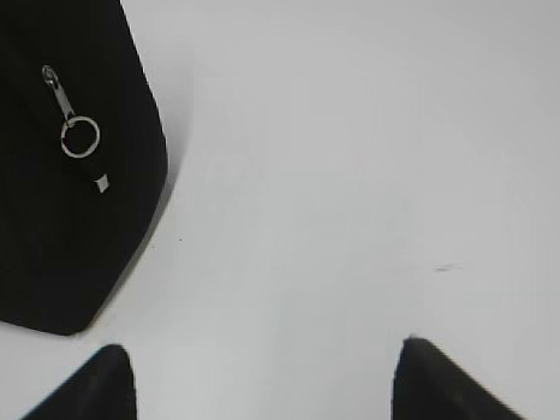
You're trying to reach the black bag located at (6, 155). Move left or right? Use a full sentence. Compared with the jaws, the black bag located at (6, 155) is off to the left.
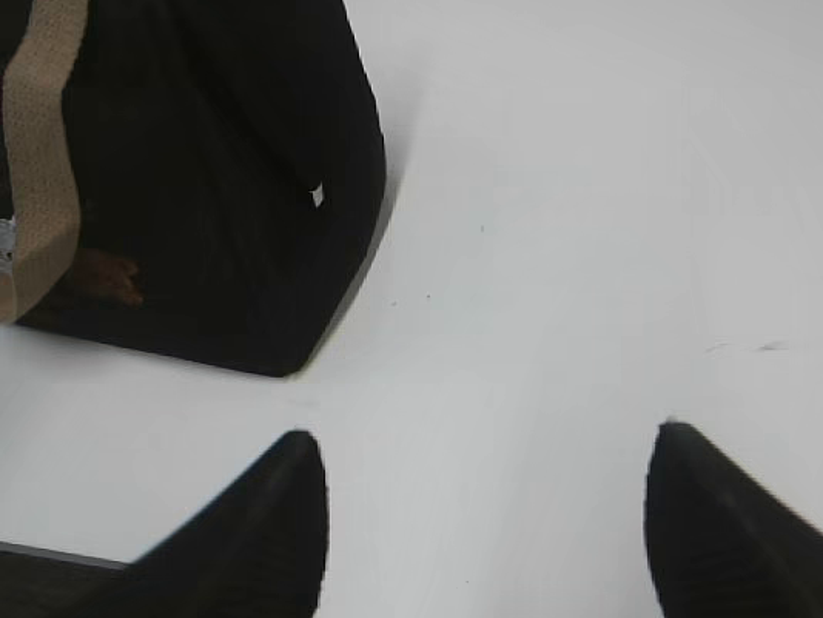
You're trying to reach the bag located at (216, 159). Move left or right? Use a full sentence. Compared with the jaws, the bag located at (216, 159) is off to the left.
